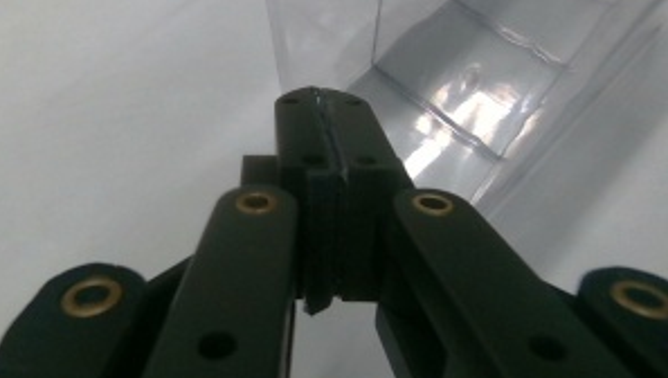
The spot at <48, 192> — depth, in inches? Digits only. Answer: 5.7
Tell me if the spot at <401, 329> is beyond 5 inches from the camera. Answer: no
Say the depth of the spot at <158, 156>. Give it in inches. Digits only. Answer: 5.9
